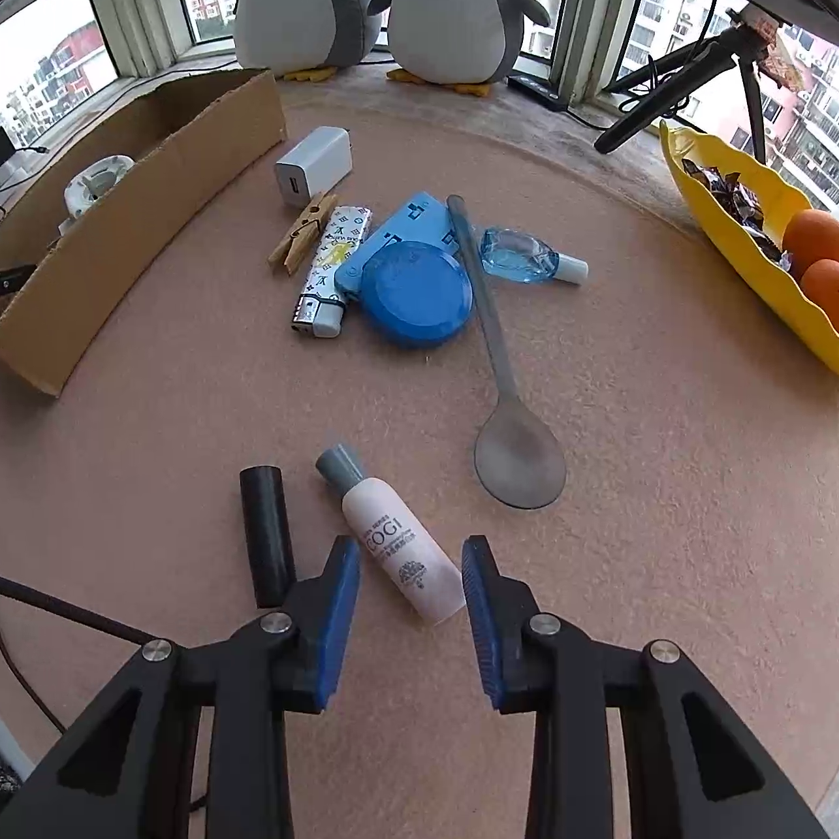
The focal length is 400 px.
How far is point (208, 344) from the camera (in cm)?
17.4
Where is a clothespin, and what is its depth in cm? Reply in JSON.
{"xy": [300, 232], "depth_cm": 18.4}
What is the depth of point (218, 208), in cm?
20.8
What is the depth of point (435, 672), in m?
0.131
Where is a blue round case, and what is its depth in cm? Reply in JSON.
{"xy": [414, 291], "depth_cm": 16.1}
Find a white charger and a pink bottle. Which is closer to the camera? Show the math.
White charger: at (316, 164), depth ≈ 18.1 cm
Pink bottle: at (401, 546), depth ≈ 12.8 cm
Compare the depths: 12.8 < 18.1
Closer: pink bottle
